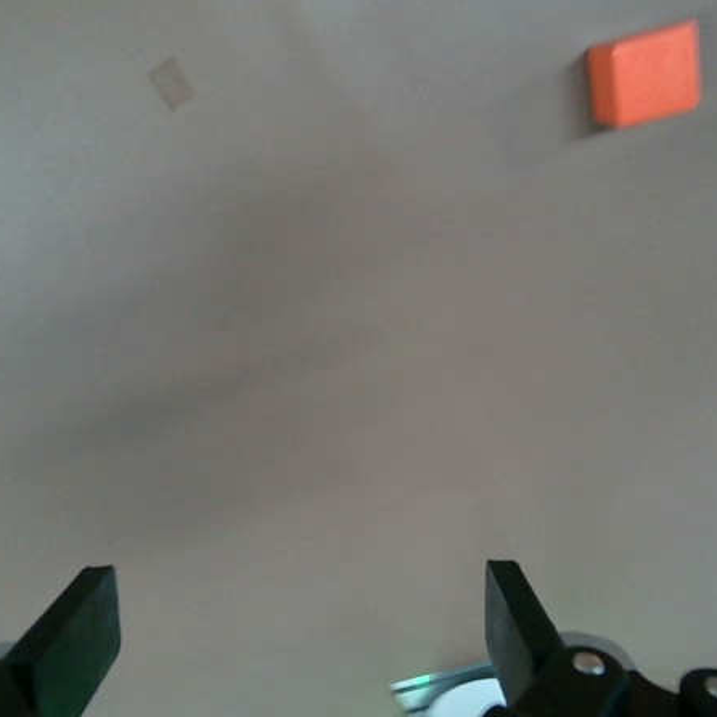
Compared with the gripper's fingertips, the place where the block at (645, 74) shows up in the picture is higher.
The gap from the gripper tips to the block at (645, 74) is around 0.361 m.
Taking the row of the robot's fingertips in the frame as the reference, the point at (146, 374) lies above it.
